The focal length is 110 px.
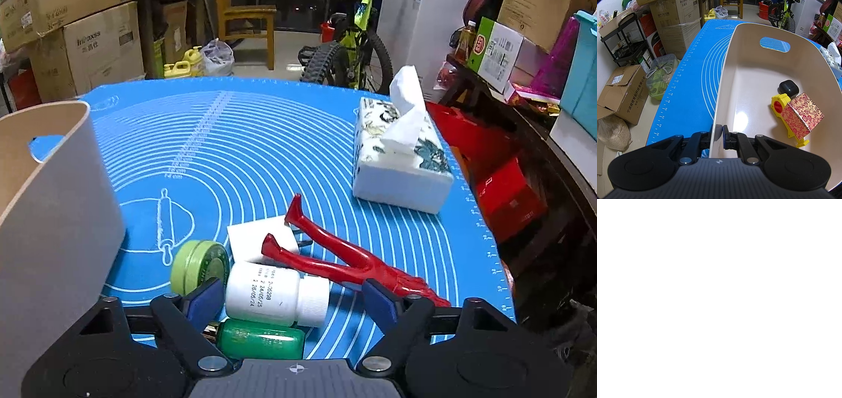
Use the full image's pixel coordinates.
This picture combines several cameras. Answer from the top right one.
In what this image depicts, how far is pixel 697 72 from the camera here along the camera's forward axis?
0.941 ft

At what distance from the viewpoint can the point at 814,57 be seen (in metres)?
0.182

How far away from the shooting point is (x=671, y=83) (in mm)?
271

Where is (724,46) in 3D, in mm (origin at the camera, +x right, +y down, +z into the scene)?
(15, -176, 348)

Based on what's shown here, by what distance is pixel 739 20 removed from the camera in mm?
1502

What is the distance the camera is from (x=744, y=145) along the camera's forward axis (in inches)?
2.95

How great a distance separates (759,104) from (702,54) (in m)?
0.222

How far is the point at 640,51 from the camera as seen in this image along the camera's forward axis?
2.234ft

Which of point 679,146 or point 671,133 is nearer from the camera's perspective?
point 679,146

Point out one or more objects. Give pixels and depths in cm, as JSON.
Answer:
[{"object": "yellow tape measure", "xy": [780, 104], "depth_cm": 19.9}, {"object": "beige bin", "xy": [750, 50], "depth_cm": 26.0}, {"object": "black case", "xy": [788, 89], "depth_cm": 22.9}, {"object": "red patterned box", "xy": [802, 114], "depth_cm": 14.2}]

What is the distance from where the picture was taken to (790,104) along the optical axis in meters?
0.154

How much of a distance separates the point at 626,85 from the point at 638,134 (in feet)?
1.154

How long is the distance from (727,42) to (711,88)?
20.0 centimetres

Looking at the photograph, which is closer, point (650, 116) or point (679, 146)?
point (679, 146)

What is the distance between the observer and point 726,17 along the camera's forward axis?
138.4 centimetres

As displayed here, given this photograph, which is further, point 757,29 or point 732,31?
point 732,31

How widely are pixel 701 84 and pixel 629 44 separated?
0.794 metres

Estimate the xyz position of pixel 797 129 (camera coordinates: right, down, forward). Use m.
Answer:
(0.125, 0.048, 0.150)
